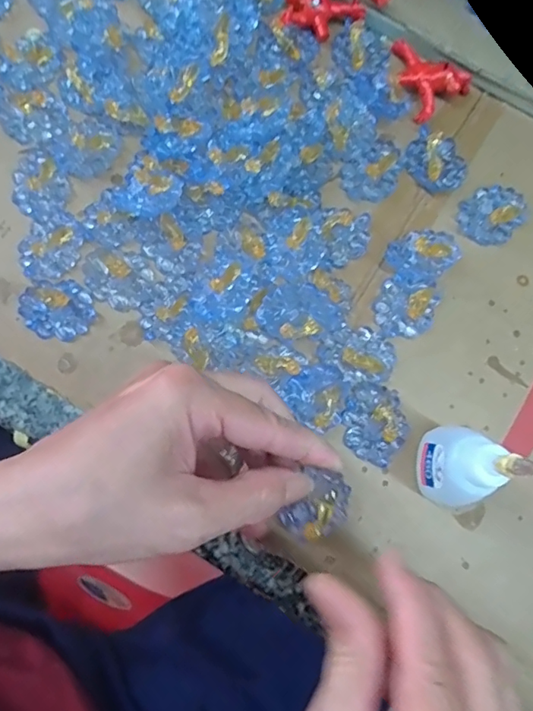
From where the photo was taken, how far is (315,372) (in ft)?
0.831

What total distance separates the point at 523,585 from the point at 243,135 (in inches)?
10.37

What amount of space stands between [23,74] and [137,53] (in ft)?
0.209

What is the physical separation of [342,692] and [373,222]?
21.6 centimetres

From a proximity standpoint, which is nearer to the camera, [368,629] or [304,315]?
[368,629]

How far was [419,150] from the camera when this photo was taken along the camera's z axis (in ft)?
0.952

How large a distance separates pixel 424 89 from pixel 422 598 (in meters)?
0.256

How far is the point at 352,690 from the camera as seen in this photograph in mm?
178

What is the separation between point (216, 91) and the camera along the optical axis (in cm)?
28.8

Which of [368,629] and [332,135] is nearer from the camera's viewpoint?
[368,629]

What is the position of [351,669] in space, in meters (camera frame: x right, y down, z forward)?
(0.029, 0.108, 0.180)

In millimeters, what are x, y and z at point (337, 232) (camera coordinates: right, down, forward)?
(37, -65, 275)

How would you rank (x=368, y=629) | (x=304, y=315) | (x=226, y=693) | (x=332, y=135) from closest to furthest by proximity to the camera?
(x=368, y=629)
(x=304, y=315)
(x=332, y=135)
(x=226, y=693)

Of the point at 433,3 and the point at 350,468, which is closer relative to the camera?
the point at 350,468

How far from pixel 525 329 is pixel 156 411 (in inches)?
7.90

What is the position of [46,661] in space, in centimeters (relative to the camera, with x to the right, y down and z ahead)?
(-14.1, 19.6, 33.5)

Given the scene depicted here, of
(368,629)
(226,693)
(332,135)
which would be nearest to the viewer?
(368,629)

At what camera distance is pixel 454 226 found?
0.285 meters

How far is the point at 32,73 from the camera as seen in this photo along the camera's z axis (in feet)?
0.959

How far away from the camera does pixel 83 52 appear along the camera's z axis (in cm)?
28.6

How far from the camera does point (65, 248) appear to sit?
10.82 inches

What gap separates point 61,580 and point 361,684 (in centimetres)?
39.7

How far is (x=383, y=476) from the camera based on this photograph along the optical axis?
0.259 m
